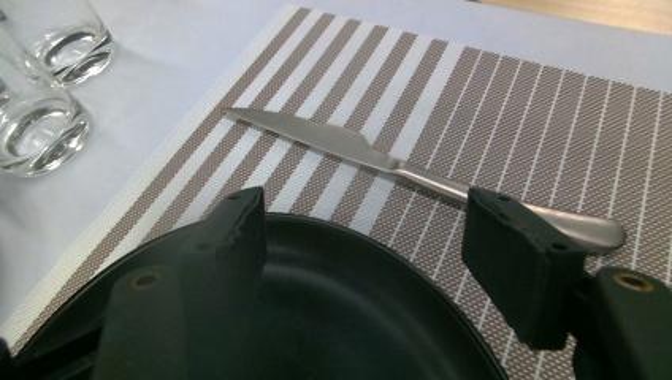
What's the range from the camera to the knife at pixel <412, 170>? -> 188 millimetres
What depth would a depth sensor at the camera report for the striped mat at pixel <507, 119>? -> 200 millimetres
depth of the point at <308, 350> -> 147 millimetres
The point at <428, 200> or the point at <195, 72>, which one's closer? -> The point at <428, 200>
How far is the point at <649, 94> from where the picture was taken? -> 197 millimetres
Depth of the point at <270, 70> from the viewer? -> 247 millimetres
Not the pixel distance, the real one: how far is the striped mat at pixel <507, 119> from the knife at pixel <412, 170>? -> 67 millimetres
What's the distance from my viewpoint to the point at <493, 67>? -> 221 millimetres
